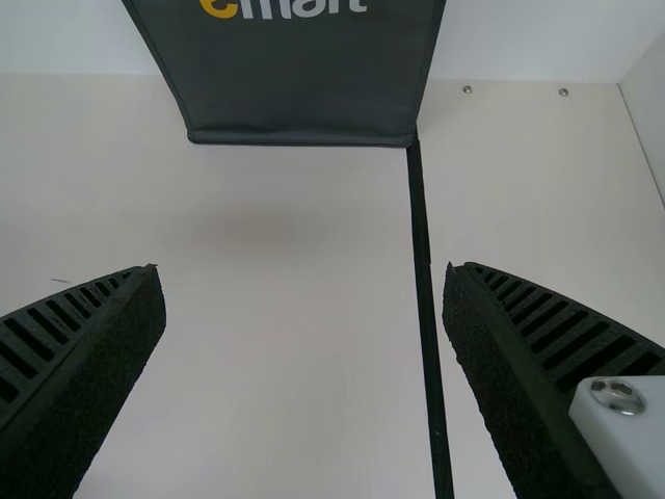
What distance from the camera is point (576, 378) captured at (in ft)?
0.235

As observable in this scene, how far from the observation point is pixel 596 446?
0.191 ft

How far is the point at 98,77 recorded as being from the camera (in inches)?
23.01

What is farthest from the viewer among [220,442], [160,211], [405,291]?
[160,211]

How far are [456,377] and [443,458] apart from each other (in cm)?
7.7

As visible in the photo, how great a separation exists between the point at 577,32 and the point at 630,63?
0.107 m

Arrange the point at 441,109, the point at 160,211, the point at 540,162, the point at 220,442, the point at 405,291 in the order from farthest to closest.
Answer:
the point at 441,109, the point at 540,162, the point at 160,211, the point at 405,291, the point at 220,442

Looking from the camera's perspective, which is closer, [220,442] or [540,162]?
[220,442]

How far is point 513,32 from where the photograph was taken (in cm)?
52.4

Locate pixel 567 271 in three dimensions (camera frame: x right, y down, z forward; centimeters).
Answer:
(26.9, 2.6, 46.5)

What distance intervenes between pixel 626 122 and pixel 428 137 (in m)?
0.281

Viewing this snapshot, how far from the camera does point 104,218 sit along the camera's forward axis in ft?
1.598

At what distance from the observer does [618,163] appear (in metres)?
0.530

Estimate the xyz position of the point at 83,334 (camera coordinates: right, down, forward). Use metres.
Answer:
(-0.050, 0.017, 0.082)

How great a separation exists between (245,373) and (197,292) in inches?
4.14

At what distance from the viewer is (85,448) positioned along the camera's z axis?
7.6 cm

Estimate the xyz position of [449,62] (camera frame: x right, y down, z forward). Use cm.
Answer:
(16.3, -26.1, 56.9)

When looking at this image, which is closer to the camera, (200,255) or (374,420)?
(374,420)

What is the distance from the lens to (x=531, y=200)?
19.88 inches

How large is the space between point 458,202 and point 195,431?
0.386m

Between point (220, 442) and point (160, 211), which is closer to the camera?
point (220, 442)

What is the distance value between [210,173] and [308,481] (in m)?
0.367

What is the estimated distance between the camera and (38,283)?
452 mm
